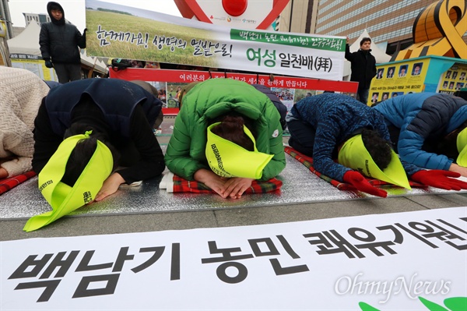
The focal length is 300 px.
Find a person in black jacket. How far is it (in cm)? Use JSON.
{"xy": [107, 125], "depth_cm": 134.2}
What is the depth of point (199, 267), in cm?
93.1
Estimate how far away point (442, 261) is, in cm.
97.7
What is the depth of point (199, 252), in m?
0.989
